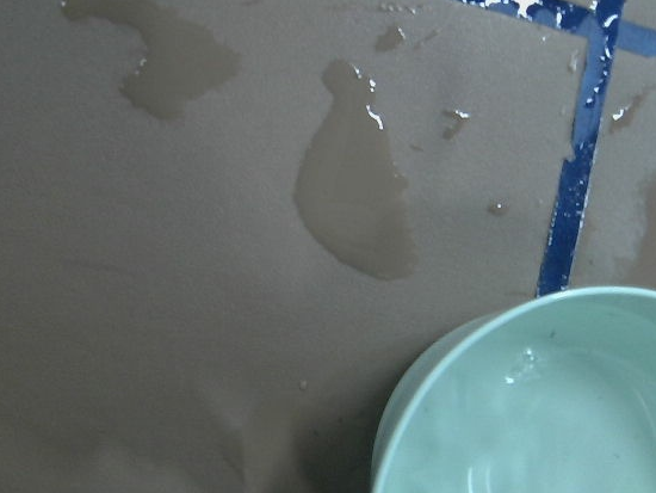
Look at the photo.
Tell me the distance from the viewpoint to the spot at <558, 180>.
Approximately 18.2 centimeters.
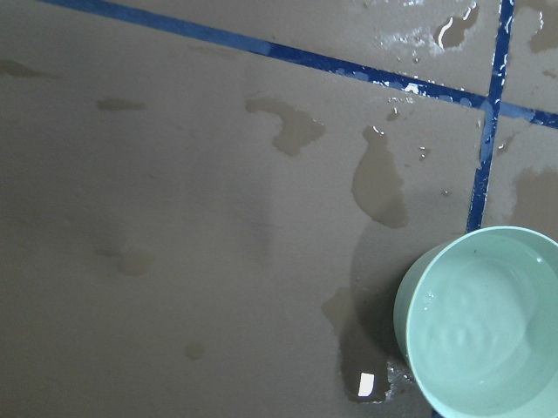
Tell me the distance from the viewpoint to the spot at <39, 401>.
Approximately 23.6 centimeters.
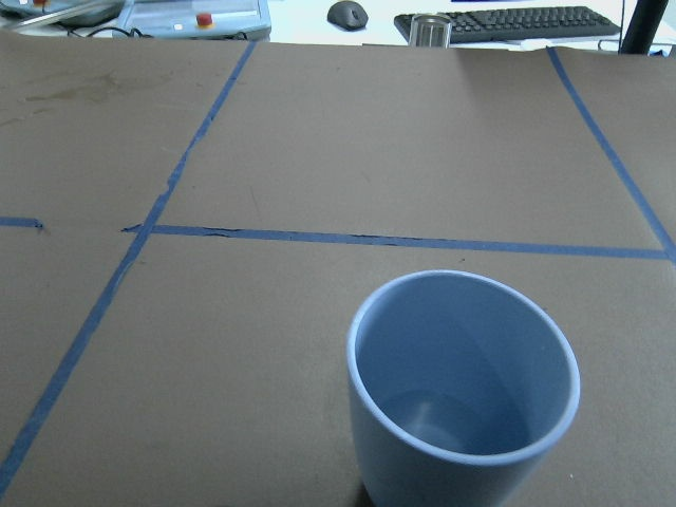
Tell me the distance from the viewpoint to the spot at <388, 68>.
Approximately 61.3 centimeters.
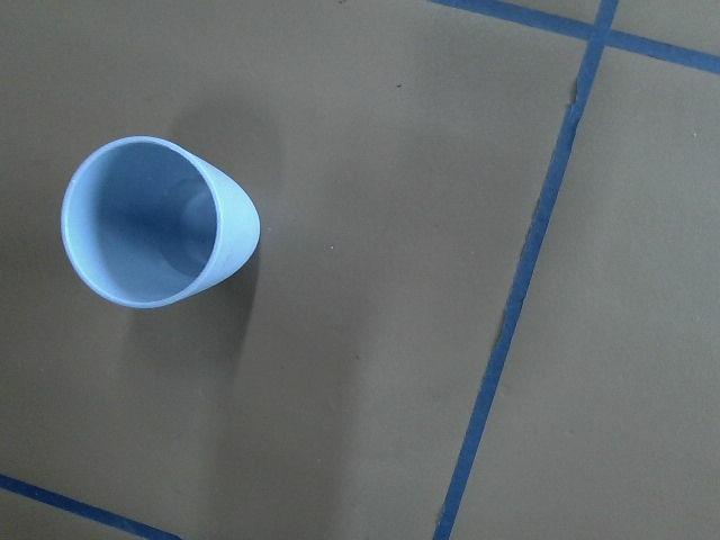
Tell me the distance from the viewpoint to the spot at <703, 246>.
Approximately 31.7 centimeters.
